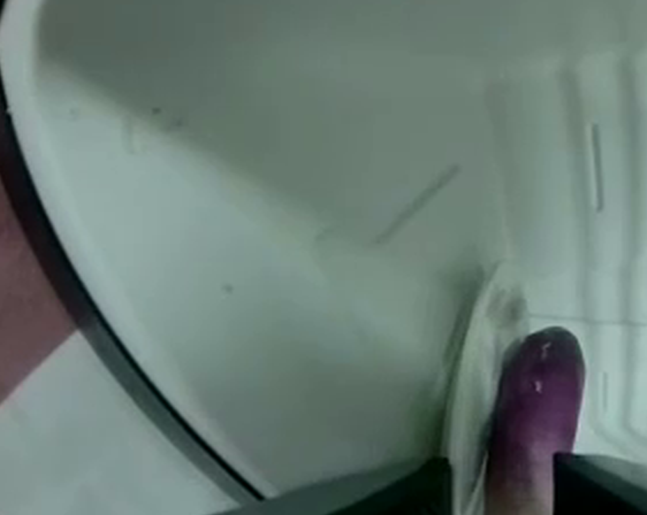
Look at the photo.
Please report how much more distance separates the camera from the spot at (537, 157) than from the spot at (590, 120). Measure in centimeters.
2.8 centimetres
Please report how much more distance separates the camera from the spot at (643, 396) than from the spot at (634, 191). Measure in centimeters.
4.6 centimetres
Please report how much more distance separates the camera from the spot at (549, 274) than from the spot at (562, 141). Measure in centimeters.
4.0 centimetres
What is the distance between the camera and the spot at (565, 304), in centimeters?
21.4 centimetres
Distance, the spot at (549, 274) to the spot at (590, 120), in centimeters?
11.4 centimetres
